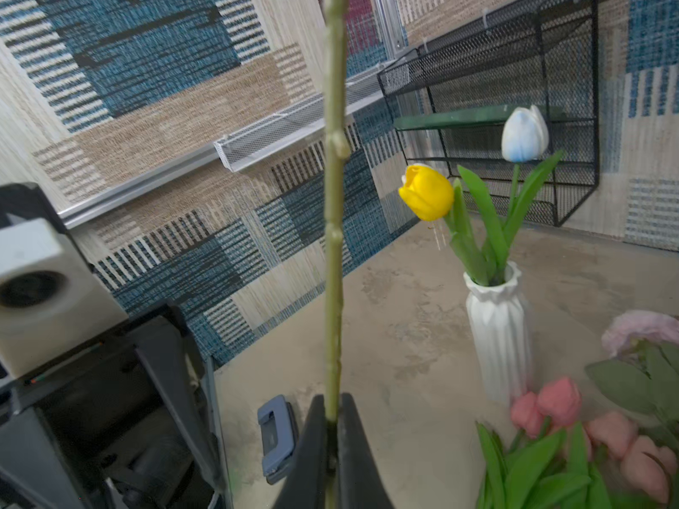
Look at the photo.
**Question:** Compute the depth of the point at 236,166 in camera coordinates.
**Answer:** 0.532 m

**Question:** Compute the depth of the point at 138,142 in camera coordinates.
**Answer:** 0.528 m

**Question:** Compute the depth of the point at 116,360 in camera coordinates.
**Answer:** 0.151 m

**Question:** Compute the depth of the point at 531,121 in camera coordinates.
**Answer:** 0.246 m

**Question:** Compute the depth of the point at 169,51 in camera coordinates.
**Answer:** 0.515 m

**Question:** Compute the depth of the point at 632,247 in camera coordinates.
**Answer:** 0.496 m

